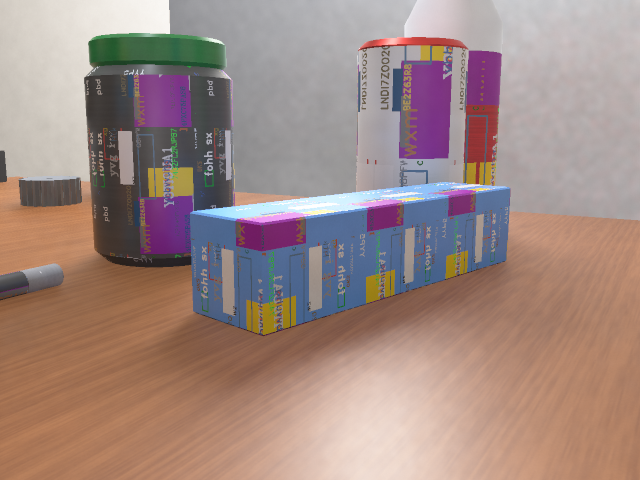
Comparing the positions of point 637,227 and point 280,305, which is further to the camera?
point 637,227

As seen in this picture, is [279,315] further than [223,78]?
No

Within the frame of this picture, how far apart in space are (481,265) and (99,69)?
219 millimetres

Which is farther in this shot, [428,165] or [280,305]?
[428,165]

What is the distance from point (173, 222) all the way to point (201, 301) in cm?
8.9

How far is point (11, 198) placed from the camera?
0.64 meters

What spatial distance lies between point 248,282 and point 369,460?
99 millimetres

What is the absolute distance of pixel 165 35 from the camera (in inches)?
12.55

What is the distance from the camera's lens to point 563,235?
43.9 cm

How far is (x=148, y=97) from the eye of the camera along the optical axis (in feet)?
1.04

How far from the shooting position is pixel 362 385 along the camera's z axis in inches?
7.46

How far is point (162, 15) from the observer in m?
3.35

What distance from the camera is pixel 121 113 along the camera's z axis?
1.054 feet

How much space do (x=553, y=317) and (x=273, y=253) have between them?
0.11 m

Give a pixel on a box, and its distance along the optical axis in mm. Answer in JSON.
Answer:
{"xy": [340, 250], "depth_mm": 255}

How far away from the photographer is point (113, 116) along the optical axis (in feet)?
1.06

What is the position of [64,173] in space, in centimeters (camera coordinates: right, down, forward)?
(-143.2, -37.3, 363.6)

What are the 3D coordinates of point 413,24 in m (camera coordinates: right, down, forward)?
(0.063, -0.144, 0.434)

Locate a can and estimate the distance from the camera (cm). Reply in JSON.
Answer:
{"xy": [410, 112], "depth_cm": 36.7}
